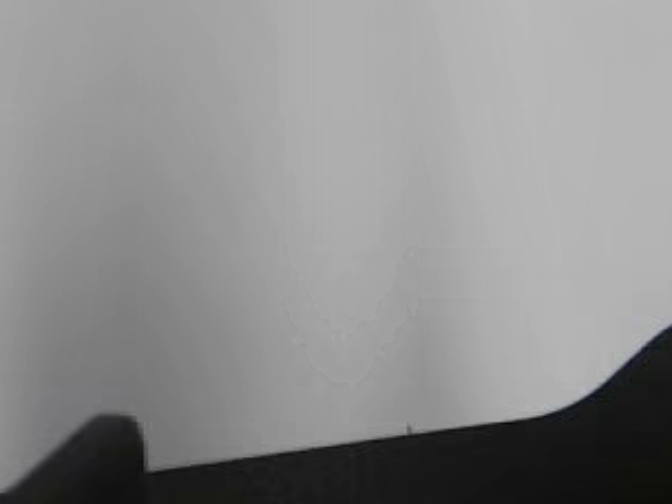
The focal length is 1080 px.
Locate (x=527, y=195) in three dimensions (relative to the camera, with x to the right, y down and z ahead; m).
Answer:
(0.058, -0.017, 0.327)

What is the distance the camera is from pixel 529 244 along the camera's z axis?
1.061 feet

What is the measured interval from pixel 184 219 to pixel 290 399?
0.204 ft

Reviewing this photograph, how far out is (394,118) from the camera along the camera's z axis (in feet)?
1.094

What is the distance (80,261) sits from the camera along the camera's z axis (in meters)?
0.328

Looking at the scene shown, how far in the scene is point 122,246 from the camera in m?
0.329

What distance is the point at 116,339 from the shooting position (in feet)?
1.059

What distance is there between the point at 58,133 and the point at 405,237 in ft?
0.361

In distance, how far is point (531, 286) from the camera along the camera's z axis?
321mm

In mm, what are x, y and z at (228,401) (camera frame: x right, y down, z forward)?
(-30, 42, 318)

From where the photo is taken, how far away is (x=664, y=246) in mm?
322

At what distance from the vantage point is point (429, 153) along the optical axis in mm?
331

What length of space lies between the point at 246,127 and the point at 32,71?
68 millimetres

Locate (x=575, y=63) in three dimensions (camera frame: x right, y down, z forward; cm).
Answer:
(7.5, -5.9, 33.5)

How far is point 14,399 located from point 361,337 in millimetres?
99

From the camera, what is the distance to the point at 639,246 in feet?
1.056

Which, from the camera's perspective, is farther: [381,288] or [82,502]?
[381,288]

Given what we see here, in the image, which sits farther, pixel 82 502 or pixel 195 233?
pixel 195 233

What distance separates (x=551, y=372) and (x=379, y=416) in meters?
0.052

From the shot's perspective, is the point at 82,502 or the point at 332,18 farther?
the point at 332,18

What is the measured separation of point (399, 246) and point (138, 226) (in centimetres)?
7.8
